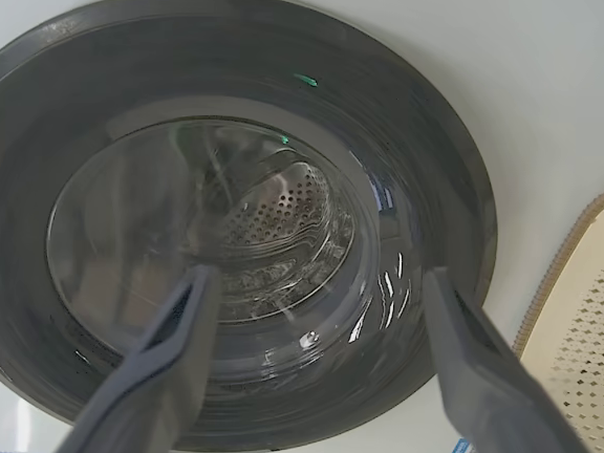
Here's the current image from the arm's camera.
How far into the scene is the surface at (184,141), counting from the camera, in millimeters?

427mm

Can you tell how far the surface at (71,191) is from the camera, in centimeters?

42.3cm

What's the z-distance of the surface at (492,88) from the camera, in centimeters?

39.5cm

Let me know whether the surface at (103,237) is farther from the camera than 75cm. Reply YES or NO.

NO

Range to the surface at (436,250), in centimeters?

42.3cm

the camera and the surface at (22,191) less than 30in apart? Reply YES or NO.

YES

